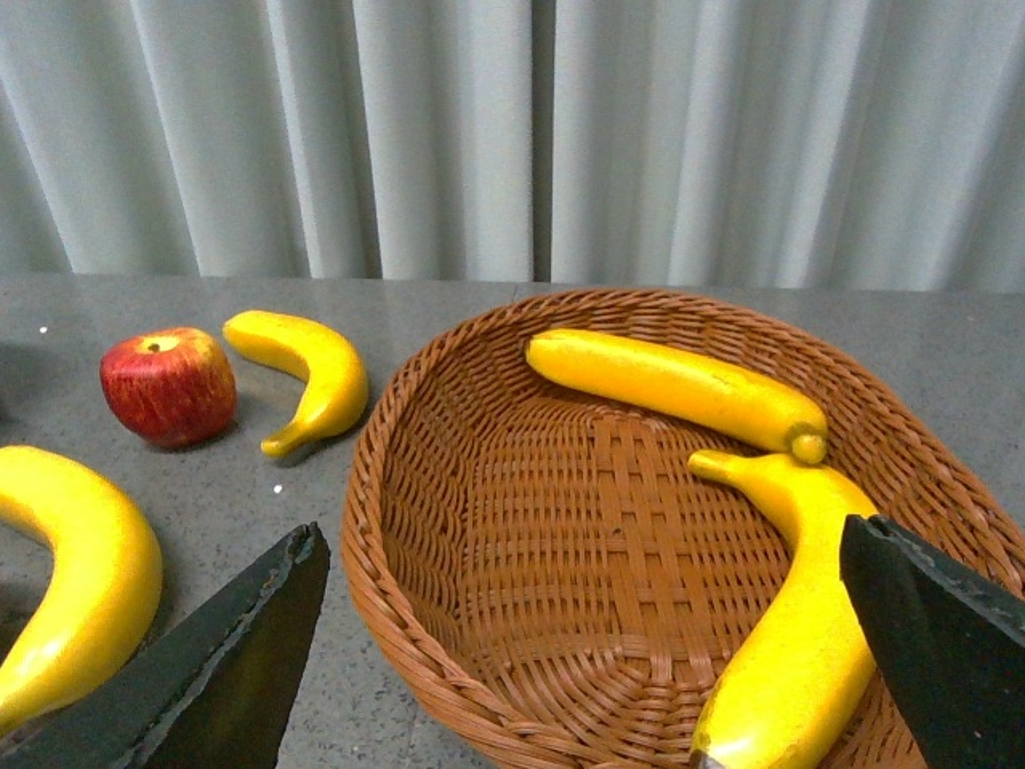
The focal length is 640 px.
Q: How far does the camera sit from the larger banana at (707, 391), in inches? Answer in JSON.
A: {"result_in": 14}
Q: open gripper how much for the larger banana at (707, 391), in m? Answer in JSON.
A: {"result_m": 0.04}
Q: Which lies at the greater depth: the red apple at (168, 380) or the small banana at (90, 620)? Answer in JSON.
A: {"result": "red apple"}
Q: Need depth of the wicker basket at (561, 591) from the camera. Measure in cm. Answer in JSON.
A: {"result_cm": 28}
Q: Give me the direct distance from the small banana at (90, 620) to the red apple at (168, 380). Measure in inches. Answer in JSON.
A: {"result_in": 6}
